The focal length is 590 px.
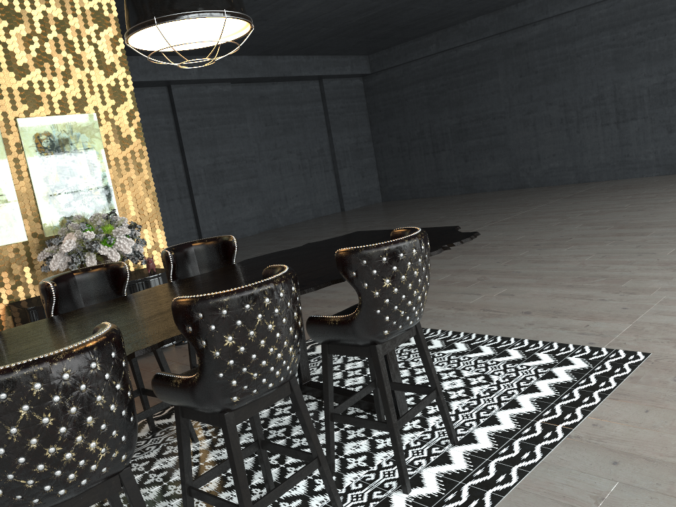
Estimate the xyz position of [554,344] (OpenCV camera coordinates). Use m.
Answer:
(1.46, 0.65, 3.93)

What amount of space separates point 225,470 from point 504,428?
139 cm

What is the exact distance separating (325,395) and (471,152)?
45.0ft

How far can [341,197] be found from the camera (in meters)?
17.1

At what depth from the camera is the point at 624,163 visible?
12870mm

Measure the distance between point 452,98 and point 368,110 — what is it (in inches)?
121

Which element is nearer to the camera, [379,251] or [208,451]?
[379,251]

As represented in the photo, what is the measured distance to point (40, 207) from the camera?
529cm

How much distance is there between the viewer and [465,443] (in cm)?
285

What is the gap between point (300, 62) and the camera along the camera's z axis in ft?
50.3

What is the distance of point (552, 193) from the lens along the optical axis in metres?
12.6

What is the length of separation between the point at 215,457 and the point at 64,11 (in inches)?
177

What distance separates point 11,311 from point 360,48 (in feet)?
41.9

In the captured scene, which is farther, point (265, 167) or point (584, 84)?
point (265, 167)

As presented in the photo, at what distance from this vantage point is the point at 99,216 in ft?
17.0

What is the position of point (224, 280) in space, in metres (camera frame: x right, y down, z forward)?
(-0.62, 0.18, 3.18)

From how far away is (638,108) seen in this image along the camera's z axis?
40.8 ft

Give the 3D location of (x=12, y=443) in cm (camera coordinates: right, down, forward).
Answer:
(-81, 49, 145)

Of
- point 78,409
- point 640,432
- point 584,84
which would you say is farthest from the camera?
point 584,84

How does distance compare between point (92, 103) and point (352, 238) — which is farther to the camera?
point (92, 103)

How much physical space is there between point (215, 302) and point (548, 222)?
26.1 ft

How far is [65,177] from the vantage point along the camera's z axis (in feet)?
17.9

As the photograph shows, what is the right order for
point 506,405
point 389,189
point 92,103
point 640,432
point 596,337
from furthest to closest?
point 389,189 > point 92,103 > point 596,337 > point 506,405 > point 640,432
